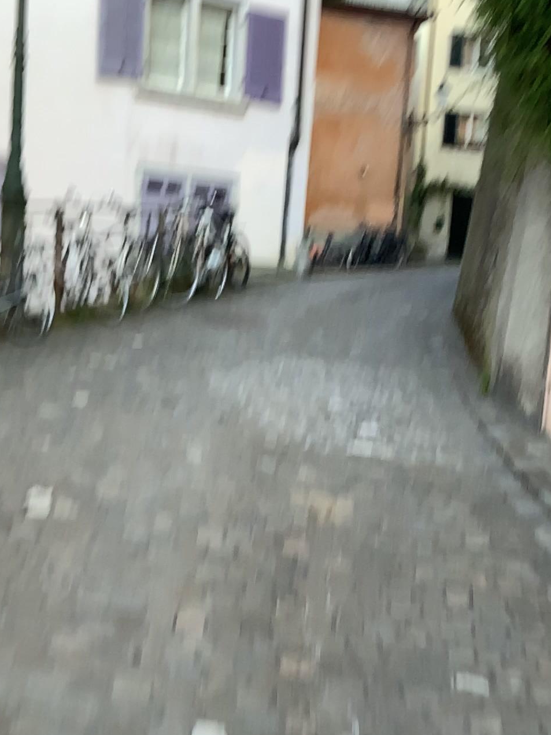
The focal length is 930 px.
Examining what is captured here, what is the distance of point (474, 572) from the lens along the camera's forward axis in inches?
128

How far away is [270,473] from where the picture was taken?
4102mm

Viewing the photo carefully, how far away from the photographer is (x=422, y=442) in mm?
4794

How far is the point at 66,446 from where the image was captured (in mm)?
4150

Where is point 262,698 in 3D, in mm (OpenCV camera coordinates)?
(-33, 830, 2338)

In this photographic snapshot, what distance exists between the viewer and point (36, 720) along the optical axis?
6.98ft

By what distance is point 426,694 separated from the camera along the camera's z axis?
8.04 feet

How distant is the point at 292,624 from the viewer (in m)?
2.76

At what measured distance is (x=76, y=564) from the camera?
2.98 metres

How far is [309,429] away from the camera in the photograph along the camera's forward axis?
4810 mm

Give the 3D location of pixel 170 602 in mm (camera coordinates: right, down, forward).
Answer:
(-314, 709, 2802)

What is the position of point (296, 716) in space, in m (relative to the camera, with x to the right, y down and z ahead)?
(0.05, 0.85, 2.28)
